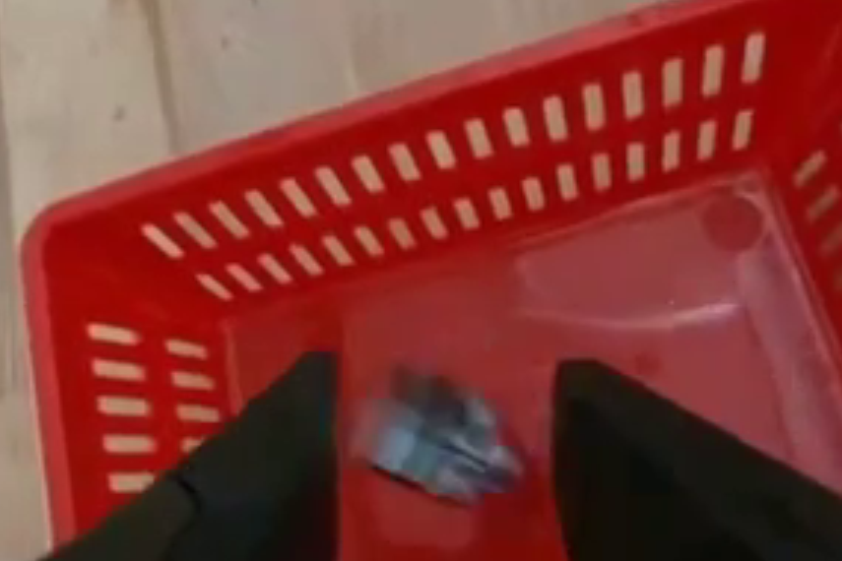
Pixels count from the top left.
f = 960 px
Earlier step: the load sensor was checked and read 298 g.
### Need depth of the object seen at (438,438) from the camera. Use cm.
about 19.0 centimetres

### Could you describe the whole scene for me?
The camera looks down into a red plastic basket with rows of slots in its sides. Two dark gripper fingers reach in from the bottom of the view, with a blurry blue-grey object between them. Around the basket is a pale surface that looks like wood.

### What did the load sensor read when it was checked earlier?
The load sensor read 298 g.

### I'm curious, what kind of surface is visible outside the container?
It's a pale, light-coloured surface that looks like wood.

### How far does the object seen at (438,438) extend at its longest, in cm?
about 3.2 centimetres

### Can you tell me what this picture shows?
A red plastic basket with slotted sides is seen from above, with a blurry pale blue-grey object between two dark gripper fingers.

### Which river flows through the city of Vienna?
The Danube

